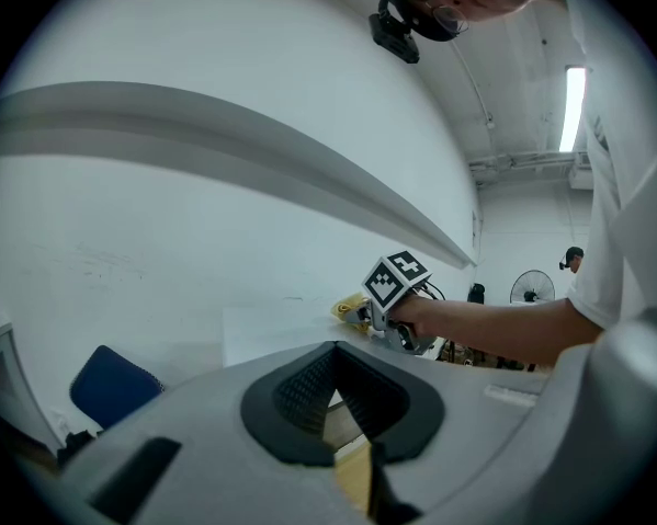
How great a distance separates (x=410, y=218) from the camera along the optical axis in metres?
0.948

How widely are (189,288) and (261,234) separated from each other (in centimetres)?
28.3

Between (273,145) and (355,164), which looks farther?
(355,164)

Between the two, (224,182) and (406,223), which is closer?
(224,182)

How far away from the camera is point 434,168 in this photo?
942 mm

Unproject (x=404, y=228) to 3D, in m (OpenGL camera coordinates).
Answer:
(0.499, 0.226, -1.027)

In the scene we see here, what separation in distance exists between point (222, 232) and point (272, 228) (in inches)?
6.48

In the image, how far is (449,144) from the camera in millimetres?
1202

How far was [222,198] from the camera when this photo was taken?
444 mm

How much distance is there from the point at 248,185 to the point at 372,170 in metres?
0.445

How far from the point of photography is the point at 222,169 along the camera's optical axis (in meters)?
0.433

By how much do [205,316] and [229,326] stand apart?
0.744 ft

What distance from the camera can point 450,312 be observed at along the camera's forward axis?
0.670ft

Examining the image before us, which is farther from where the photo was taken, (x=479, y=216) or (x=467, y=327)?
(x=479, y=216)

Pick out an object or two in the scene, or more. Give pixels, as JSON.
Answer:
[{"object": "cloth", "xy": [350, 308]}]

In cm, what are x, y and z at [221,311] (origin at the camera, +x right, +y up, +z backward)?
(-33.6, -15.4, -45.3)

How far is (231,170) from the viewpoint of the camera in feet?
1.481

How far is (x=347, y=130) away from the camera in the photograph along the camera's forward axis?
0.484 metres
